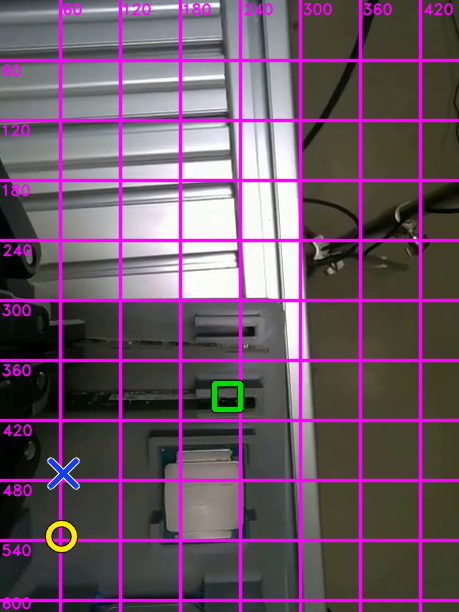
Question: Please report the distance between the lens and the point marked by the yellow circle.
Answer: I'd say 21.6 cm.

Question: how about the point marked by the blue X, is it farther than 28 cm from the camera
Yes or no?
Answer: no

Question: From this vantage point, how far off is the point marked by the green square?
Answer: It's about 20.1 cm away.

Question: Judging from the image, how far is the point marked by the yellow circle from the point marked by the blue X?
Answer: About 3.6 cm, straight-line.

